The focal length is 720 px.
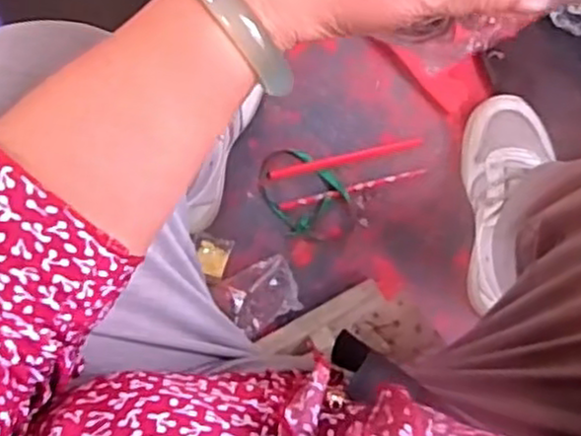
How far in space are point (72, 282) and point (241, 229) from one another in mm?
533

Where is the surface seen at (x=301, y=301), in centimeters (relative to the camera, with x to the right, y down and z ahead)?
(1.2, 9.8, 85.2)

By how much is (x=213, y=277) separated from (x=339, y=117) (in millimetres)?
239

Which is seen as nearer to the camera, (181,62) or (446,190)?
(181,62)

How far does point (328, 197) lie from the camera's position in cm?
83.2

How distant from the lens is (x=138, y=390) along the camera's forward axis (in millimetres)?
318

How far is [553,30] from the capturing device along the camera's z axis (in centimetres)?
80.0

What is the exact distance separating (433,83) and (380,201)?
0.148m

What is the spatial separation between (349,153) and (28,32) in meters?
0.510

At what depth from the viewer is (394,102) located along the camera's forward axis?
828 mm

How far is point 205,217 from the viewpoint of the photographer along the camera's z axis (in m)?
0.820

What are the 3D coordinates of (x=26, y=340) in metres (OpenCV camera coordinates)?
(-0.114, 0.053, 0.308)

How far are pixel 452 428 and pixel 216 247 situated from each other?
551mm

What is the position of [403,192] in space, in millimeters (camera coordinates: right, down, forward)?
(130, -30, 830)

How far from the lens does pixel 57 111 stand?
29.4 cm

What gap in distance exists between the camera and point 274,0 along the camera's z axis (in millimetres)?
287

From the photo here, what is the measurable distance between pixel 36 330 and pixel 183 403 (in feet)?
0.239

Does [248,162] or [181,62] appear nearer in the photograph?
[181,62]

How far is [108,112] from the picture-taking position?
291 mm

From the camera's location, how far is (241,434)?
30.0cm
